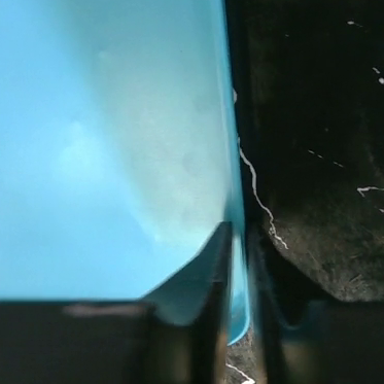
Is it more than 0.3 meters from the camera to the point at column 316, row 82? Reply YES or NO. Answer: NO
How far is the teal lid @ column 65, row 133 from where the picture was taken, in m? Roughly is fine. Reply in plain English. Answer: The depth of the teal lid @ column 65, row 133 is 0.15 meters.
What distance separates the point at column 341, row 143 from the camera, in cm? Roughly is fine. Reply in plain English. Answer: The point at column 341, row 143 has a depth from the camera of 12 centimeters.
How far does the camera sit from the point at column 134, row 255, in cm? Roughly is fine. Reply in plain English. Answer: Relative to the camera, the point at column 134, row 255 sits at a depth of 17 centimeters.
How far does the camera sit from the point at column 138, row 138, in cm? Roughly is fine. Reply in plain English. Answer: The point at column 138, row 138 lies at roughly 14 centimeters from the camera.
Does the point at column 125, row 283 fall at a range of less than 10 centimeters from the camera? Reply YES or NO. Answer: NO
